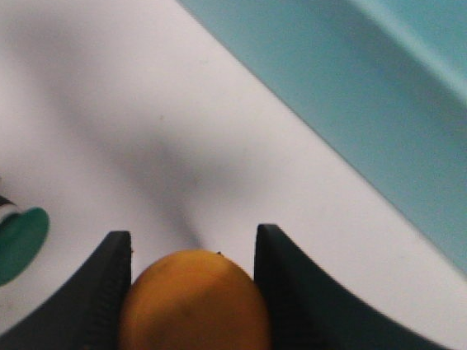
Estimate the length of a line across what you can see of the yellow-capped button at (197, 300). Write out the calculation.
Real size ≈ 3.3 cm
Edges: (125, 300), (263, 300)
Size in the image = 263 - 125 = 138 px
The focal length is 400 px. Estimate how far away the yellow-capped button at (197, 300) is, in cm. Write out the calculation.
Depth = focal length * real size / size in the image = 400 * 3.3 / 138 = 9.6 cm
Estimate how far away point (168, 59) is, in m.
0.23
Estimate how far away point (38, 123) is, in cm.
21.5
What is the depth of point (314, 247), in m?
0.21
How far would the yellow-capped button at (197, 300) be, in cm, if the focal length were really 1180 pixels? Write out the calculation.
Depth = focal length * real size / size in the image = 1180 * 3.3 / 138 = 28.2 cm
